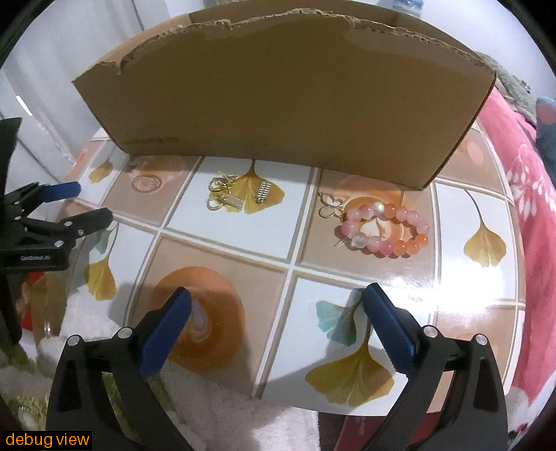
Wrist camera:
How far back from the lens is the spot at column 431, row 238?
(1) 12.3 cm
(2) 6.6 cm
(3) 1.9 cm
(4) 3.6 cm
1
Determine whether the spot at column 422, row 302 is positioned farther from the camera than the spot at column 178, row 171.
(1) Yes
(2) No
2
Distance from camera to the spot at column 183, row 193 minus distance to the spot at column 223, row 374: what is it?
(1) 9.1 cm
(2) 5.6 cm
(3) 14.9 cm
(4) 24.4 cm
2
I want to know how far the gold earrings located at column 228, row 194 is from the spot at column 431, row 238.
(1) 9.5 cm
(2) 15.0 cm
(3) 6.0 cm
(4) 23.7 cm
2
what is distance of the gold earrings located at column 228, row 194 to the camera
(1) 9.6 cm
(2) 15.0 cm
2
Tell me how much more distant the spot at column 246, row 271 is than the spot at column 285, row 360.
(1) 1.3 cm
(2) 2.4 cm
2
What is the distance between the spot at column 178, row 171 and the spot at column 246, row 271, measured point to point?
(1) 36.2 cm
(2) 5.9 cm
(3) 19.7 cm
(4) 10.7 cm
4
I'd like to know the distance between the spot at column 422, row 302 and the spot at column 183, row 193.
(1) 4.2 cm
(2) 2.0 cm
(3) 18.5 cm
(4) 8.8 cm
3
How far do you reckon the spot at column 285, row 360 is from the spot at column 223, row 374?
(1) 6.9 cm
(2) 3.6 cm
2
